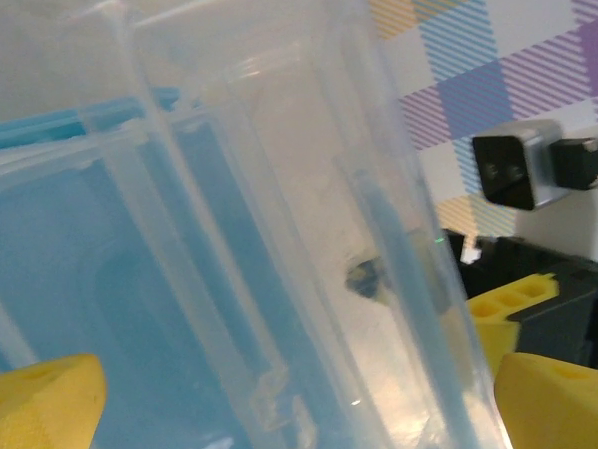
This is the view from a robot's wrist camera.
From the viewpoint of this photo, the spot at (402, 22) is 23 inches away.
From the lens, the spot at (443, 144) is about 24 inches away.
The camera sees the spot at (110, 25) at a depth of 10 inches.
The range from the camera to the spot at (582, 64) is 19 inches.
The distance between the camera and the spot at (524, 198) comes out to 8 inches.
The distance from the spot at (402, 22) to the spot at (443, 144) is 8 inches.
